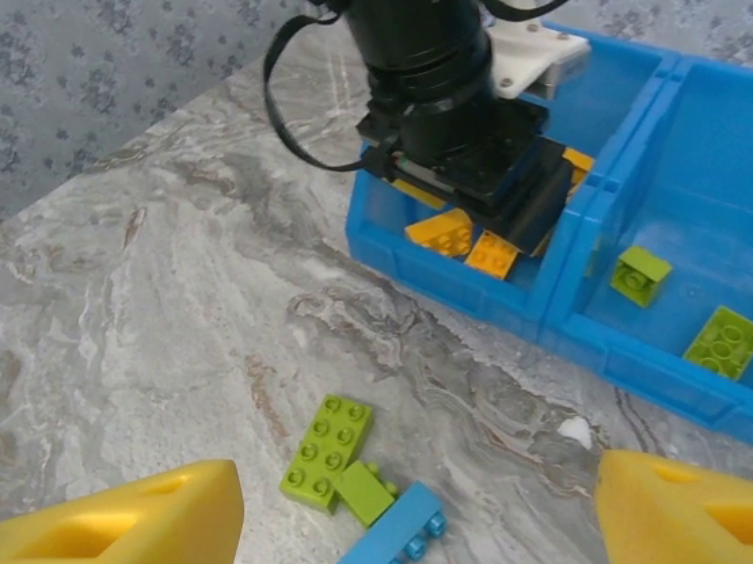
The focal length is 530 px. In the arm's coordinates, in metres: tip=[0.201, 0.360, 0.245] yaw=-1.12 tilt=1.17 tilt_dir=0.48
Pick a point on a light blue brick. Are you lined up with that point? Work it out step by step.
Light blue brick: pixel (390, 559)
Going straight down, the gripper lands: below the picture
Offset right in the picture ≈ -0.028 m
Offset up in the picture ≈ 0.036 m
Picture right, in the arm's axes = (cos(yaw), sin(yaw)) = (cos(-1.12), sin(-1.12)) = (0.436, -0.900)
Picture up, in the arm's axes = (-sin(yaw), cos(yaw)) = (0.900, 0.436)
Move = offset right × picture right + offset up × picture up = -0.028 × (0.436, -0.900) + 0.036 × (0.900, 0.436) = (0.020, 0.041) m
Goal = tip + move = (0.201, 0.360) + (0.020, 0.041) = (0.221, 0.401) m
Length of the move = √(0.020² + 0.041²) = 0.046 m
Lined up (within 0.02 m)? 0.046 ≥ 0.02, so no
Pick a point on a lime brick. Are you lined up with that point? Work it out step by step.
Lime brick: pixel (329, 450)
Going straight down, the gripper lands: below the picture
Offset right in the picture ≈ -0.067 m
Offset up in the picture ≈ 0.098 m
Picture right, in the arm's axes = (cos(yaw), sin(yaw)) = (cos(-1.12), sin(-1.12)) = (0.436, -0.900)
Picture up, in the arm's axes = (-sin(yaw), cos(yaw)) = (0.900, 0.436)
Move = offset right × picture right + offset up × picture up = -0.067 × (0.436, -0.900) + 0.098 × (0.900, 0.436) = (0.059, 0.103) m
Goal = tip + move = (0.201, 0.360) + (0.059, 0.103) = (0.260, 0.463) m
Length of the move = √(0.059² + 0.103²) = 0.119 m
Lined up (within 0.02 m)? 0.119 ≥ 0.02, so no
